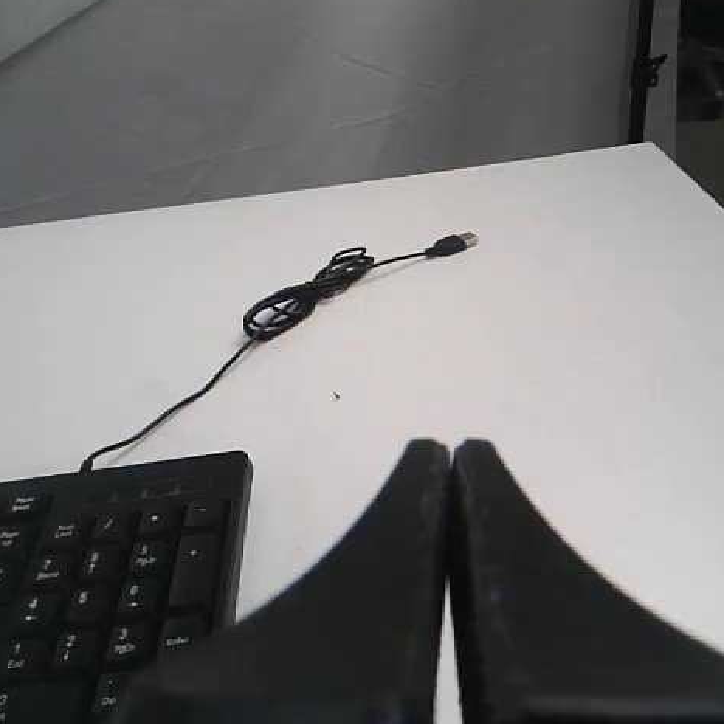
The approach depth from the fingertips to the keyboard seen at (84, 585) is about 0.128 m.
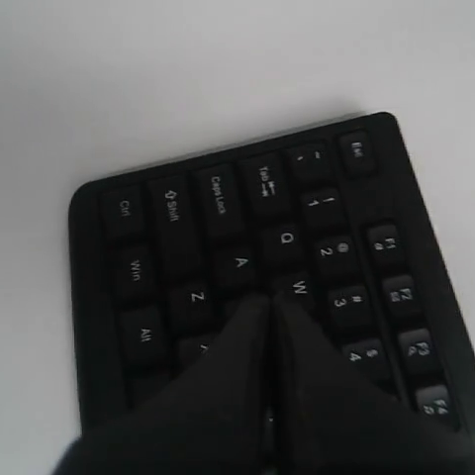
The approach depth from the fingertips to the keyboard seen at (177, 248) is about 0.071 m.
